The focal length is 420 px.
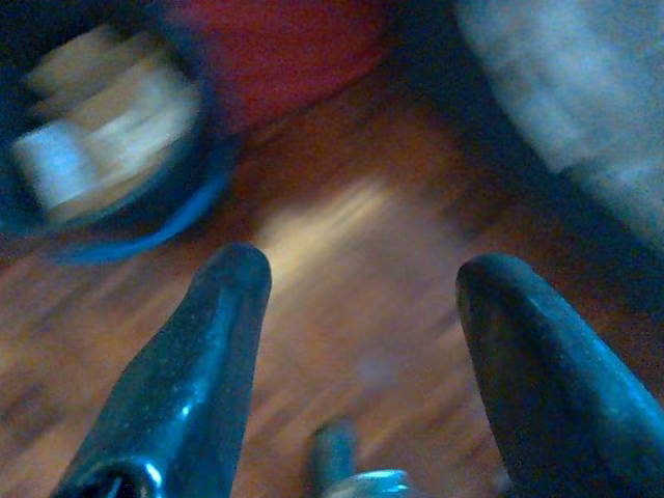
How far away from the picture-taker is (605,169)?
0.470 meters

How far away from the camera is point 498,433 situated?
0.269ft

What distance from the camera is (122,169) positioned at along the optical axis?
0.539m

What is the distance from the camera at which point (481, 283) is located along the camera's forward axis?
0.299 ft

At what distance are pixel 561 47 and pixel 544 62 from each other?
0.075 ft

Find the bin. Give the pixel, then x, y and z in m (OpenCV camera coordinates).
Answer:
(93,125), at (-0.320, -0.168, 0.549)

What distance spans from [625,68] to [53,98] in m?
0.660

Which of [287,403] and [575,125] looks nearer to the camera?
[575,125]

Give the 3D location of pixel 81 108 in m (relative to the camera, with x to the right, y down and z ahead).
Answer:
(-0.337, -0.190, 0.549)

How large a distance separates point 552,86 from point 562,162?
105mm

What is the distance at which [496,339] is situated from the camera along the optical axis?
0.270 feet

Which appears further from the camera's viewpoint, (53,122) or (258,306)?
(53,122)

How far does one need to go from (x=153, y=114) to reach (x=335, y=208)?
1.052 feet

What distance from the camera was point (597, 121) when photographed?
436 mm

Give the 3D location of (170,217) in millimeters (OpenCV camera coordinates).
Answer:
(-205, -42, 520)

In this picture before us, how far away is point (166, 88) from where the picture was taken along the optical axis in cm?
52.2

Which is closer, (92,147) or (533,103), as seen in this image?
(533,103)

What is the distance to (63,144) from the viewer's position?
0.539m
